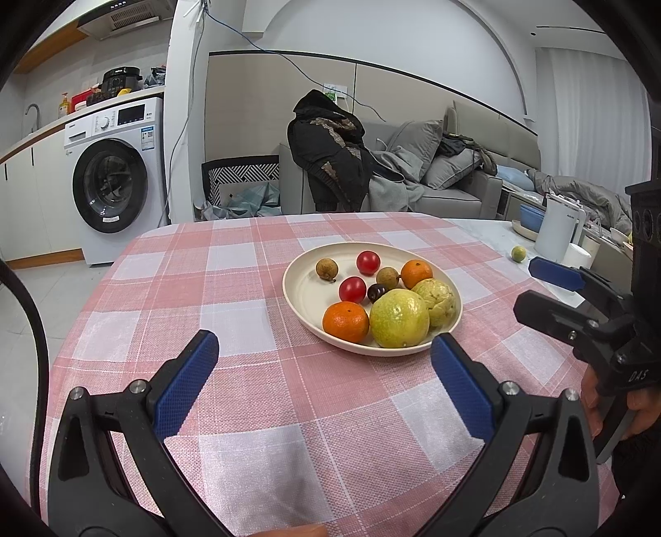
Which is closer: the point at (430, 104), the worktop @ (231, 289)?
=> the worktop @ (231, 289)
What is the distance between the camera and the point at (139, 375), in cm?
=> I'd estimate 15.8 centimeters.
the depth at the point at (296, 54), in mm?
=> 1323 millimeters from the camera.
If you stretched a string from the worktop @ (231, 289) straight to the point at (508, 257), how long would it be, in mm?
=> Estimated: 763 millimeters.
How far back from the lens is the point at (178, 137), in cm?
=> Close to 95.1 centimeters.
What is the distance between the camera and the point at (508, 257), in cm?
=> 63.2 centimeters from the camera.
